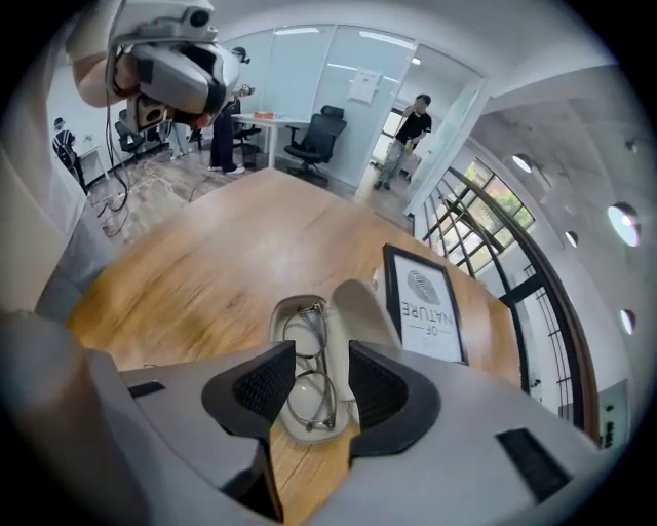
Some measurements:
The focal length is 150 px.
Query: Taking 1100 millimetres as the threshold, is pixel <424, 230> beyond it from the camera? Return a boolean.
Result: True
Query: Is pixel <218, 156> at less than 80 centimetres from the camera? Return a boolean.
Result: False
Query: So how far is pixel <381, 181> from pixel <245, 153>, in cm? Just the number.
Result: 260.5
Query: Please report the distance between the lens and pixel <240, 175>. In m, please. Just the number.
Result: 1.908
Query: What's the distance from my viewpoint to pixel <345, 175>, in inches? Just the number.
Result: 100.5
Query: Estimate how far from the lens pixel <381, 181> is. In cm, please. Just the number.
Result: 292.3
